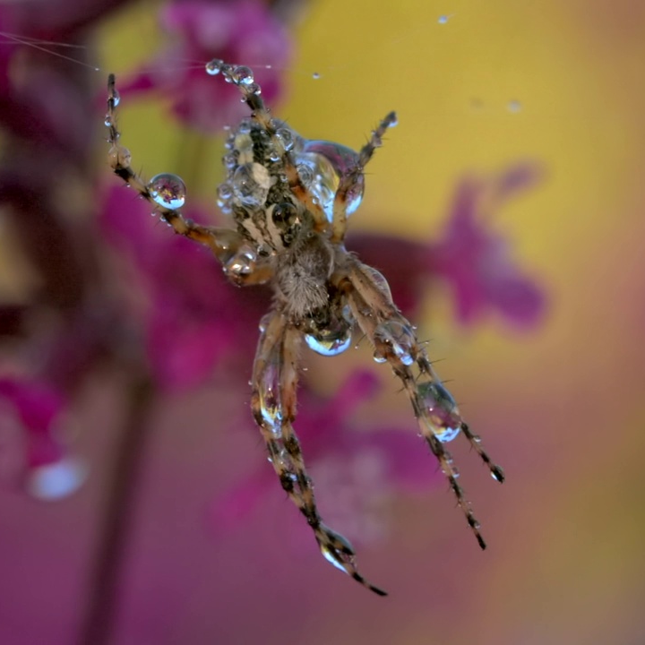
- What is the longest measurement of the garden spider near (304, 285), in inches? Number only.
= 0.8
